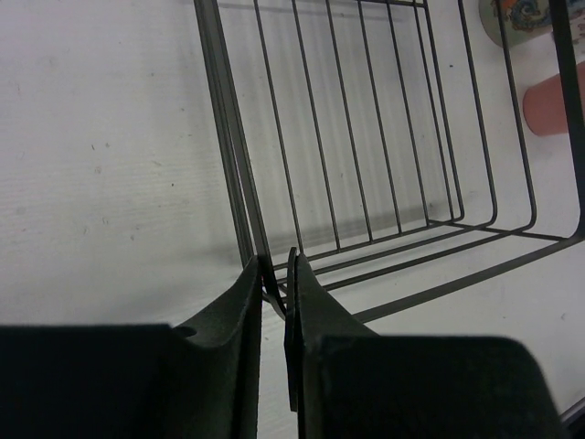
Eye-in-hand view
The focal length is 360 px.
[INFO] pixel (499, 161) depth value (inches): 15.0
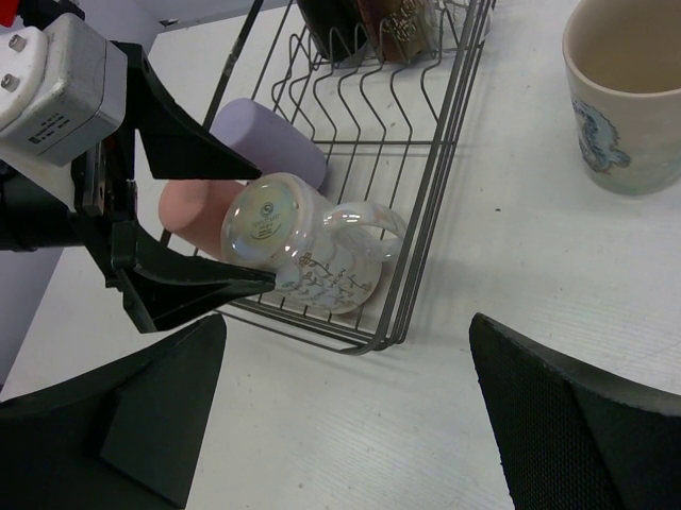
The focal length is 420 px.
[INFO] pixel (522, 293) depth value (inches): 13.4
